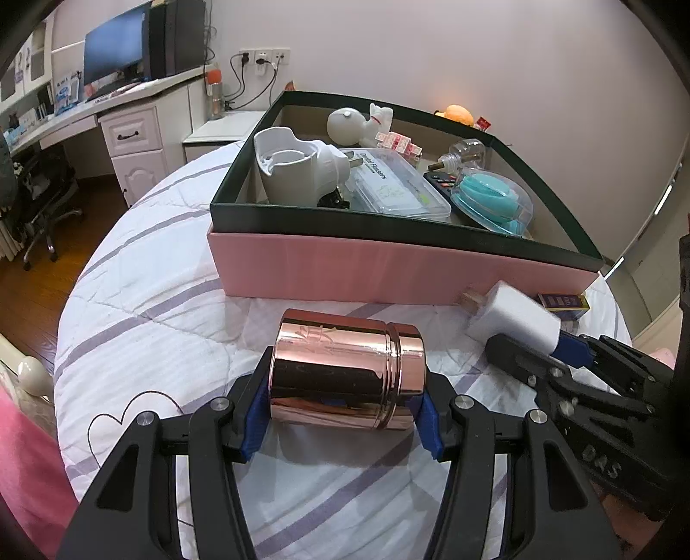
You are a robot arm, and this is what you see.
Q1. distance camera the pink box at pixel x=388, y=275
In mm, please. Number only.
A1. 131

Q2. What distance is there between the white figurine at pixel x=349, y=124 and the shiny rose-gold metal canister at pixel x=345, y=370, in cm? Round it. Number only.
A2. 24

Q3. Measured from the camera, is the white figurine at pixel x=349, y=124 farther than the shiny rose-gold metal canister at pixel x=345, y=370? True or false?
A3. true

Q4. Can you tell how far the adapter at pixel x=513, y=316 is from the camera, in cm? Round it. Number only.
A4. 12

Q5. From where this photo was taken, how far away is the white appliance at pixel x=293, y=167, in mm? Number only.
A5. 131

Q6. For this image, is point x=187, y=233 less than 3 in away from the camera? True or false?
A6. false

